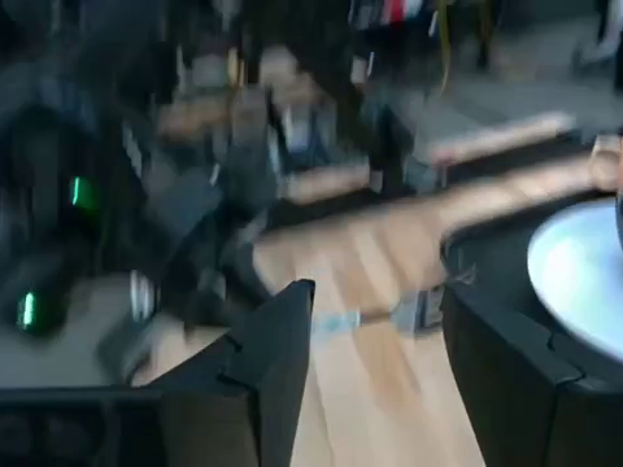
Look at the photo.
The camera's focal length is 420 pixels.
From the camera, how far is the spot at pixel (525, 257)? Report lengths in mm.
469 mm.

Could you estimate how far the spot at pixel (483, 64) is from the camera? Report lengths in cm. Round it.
436 cm.

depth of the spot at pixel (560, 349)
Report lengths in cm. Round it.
7 cm.

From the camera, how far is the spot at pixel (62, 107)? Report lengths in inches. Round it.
12 in.

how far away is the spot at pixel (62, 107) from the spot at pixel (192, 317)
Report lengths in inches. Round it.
7 in.

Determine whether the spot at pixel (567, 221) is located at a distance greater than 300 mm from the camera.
Yep.

